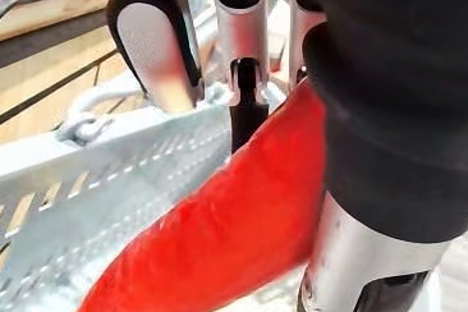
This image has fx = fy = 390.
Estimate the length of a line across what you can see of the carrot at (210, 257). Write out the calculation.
Physical size ≈ 3.3 cm
Opposite edges: (169, 212), (244, 294)
Size in the image = sqrt((244 - 169)^2 + (294 - 212)^2) = 111 px
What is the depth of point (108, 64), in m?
0.620
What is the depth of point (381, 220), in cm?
7.3
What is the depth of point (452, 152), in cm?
5.9
